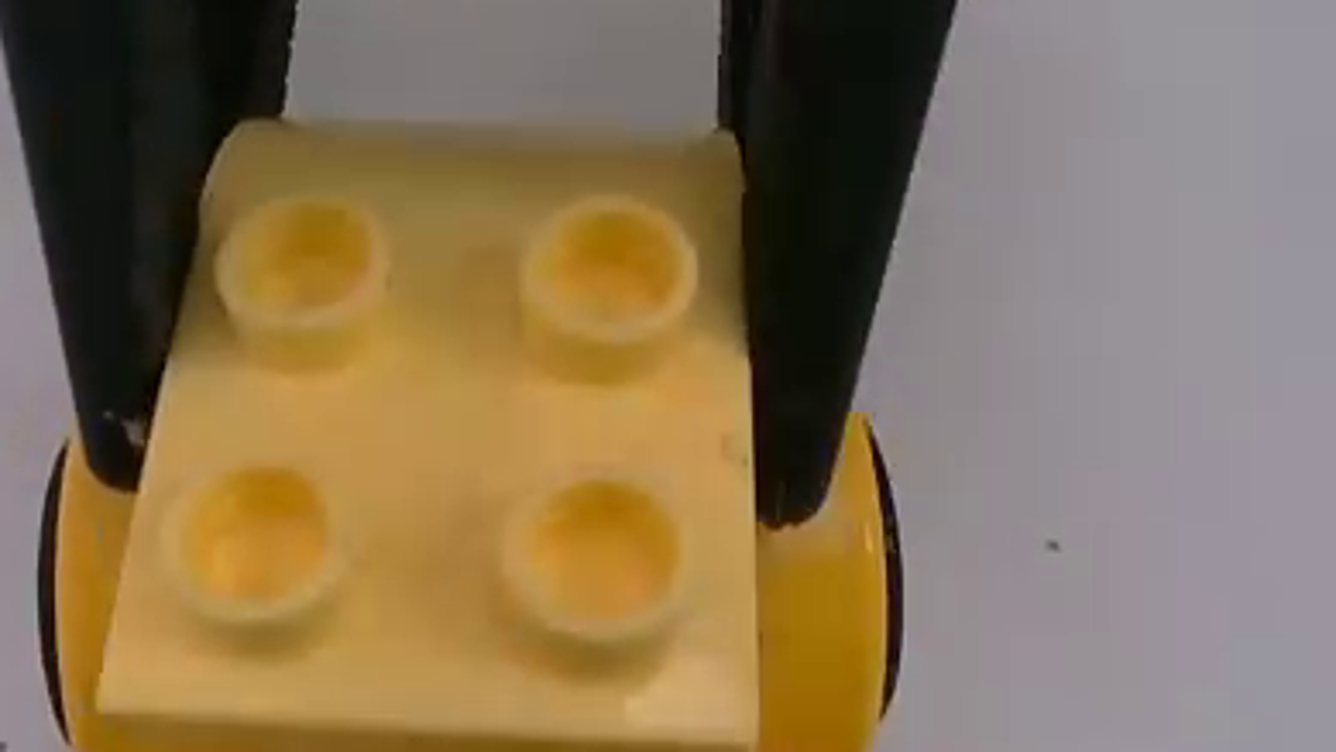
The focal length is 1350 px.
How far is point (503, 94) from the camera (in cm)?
15.5
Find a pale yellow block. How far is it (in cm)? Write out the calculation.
Position in the image: (403, 698)
Endpoints: (147, 468), (751, 486)
Size in the image = √((751 − 147)² + (486 − 468)²) = 604 px
Actual size ≈ 3.3 cm
Distance = focal length × actual size / size in the image = 1350 × 3.3 / 604 = 7.4 cm
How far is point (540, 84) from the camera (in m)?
0.156
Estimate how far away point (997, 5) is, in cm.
16.2
